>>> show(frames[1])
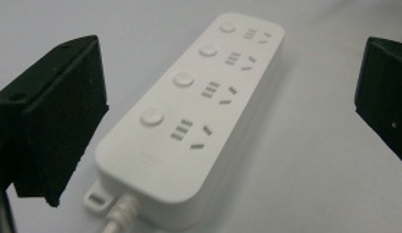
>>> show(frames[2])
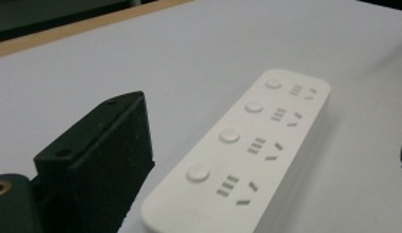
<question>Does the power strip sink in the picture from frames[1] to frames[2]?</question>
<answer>Yes.</answer>
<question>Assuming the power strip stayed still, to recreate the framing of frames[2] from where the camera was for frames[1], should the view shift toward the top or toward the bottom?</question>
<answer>Toward the top.</answer>
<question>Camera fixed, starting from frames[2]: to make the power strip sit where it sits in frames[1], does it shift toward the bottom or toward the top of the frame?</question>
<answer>Toward the top.</answer>
